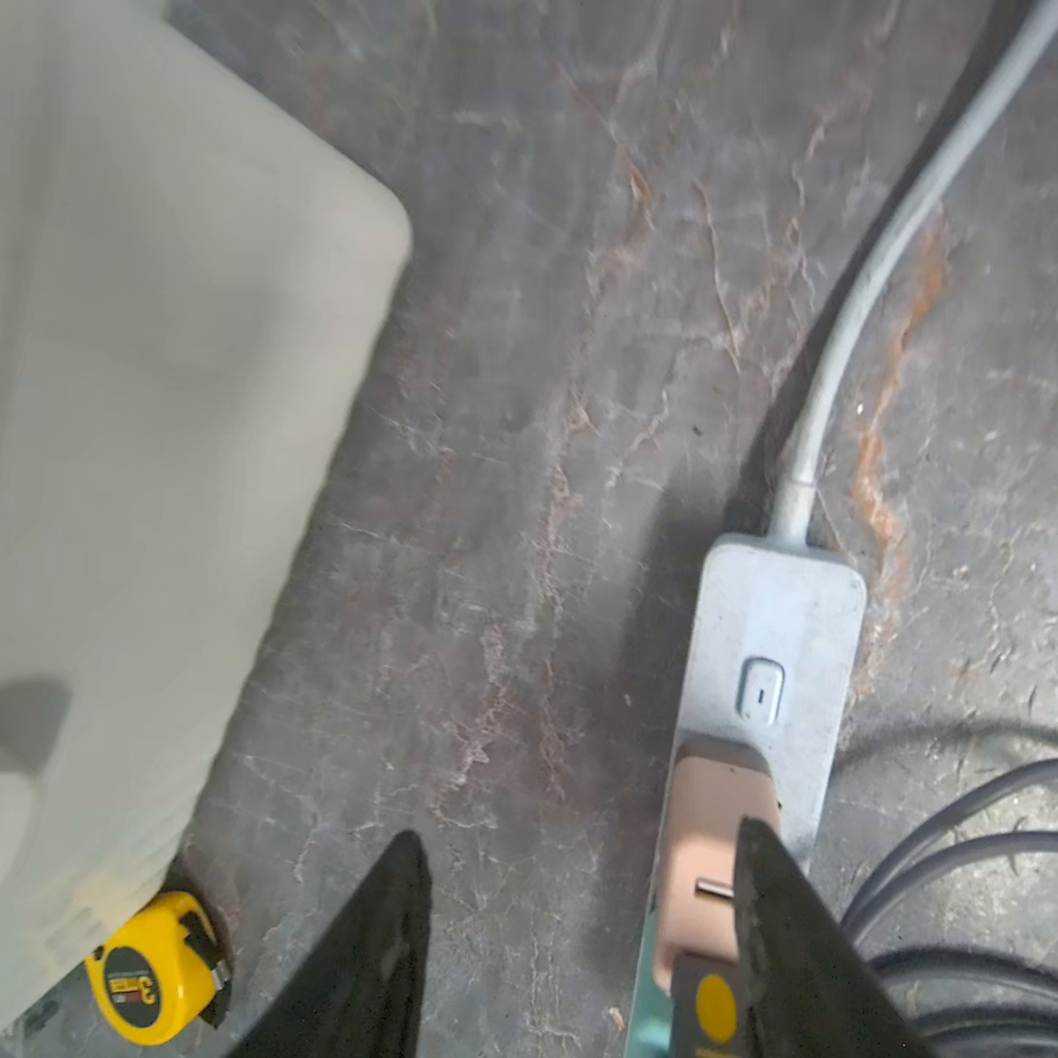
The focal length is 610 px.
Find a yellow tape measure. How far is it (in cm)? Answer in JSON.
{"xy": [155, 979], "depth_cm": 26.3}
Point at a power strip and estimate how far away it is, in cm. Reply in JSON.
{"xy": [779, 622], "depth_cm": 17.0}
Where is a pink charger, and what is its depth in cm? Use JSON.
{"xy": [707, 848], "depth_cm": 13.8}
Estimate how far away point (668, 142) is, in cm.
18.5
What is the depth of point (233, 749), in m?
0.266
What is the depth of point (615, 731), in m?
0.217
